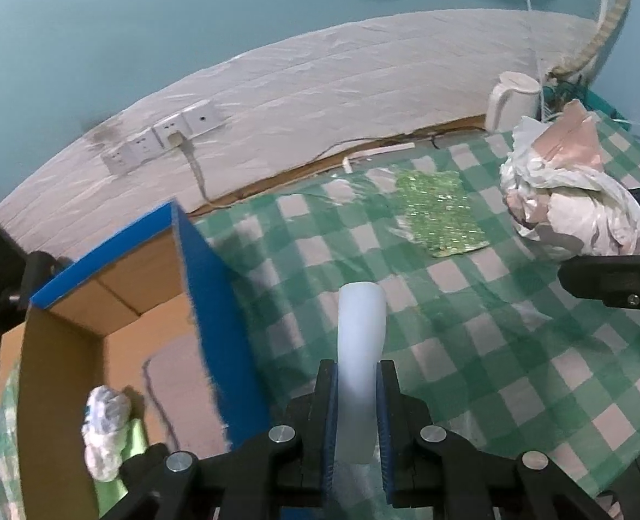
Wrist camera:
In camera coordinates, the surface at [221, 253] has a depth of 36.6 cm.
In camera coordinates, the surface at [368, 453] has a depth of 11.6 cm.
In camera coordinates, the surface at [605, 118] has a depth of 37.3 cm.
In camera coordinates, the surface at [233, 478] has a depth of 6.0 cm.
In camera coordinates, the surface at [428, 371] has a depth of 24.9 cm.
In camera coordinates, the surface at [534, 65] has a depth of 79.6 cm.
